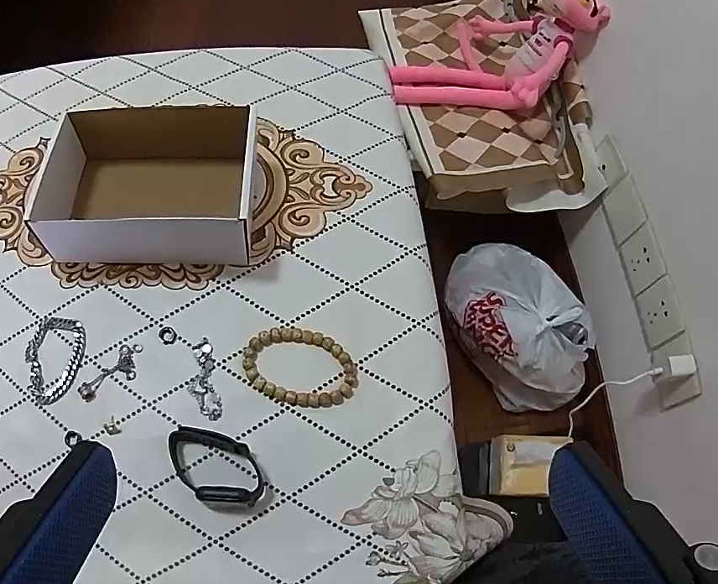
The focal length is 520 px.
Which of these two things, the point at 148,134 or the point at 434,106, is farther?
the point at 434,106

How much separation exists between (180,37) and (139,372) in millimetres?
1123

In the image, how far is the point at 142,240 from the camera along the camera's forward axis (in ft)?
1.24

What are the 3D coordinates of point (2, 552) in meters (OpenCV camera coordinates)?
(-0.058, 0.043, 0.063)

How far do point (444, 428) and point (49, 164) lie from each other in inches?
15.36

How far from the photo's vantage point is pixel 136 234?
0.37m

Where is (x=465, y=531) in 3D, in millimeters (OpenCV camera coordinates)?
(84, 183, 361)

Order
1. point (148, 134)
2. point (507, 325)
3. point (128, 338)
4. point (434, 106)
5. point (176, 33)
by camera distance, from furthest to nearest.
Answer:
point (176, 33) > point (434, 106) > point (507, 325) > point (148, 134) > point (128, 338)

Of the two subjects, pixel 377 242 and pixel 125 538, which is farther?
pixel 377 242

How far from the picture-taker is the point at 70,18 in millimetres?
1174

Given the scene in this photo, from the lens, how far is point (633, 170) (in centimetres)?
72.1

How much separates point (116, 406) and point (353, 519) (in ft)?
0.65

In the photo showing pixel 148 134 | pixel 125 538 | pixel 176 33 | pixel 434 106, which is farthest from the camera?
pixel 176 33

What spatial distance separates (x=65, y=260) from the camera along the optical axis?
399mm

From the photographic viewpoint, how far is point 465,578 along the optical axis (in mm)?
364

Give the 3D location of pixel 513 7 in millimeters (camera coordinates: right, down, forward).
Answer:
(324, -582, 915)

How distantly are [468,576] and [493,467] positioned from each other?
42.2cm

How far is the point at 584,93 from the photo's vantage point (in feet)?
2.67

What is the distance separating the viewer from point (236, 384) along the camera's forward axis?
15.08 inches

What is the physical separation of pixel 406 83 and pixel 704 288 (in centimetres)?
59.7

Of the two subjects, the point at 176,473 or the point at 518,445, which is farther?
the point at 518,445

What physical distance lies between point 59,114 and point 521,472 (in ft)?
2.61

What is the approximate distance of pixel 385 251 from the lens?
453 millimetres
